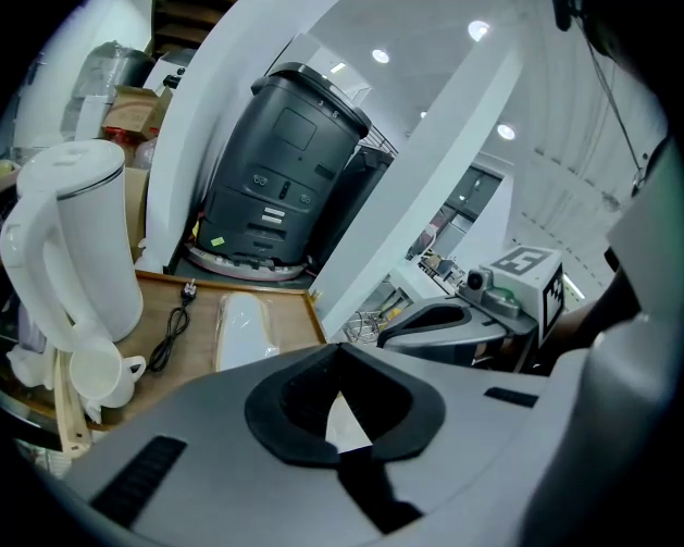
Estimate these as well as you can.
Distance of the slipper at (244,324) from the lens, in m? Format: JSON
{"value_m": 0.282}

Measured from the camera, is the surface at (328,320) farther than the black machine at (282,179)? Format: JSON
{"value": true}

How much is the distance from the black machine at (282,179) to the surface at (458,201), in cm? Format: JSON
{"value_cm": 604.9}

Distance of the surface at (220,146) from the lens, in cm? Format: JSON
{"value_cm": 76.6}

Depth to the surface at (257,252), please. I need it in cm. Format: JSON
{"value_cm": 76.8}

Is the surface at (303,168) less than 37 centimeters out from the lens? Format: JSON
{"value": false}

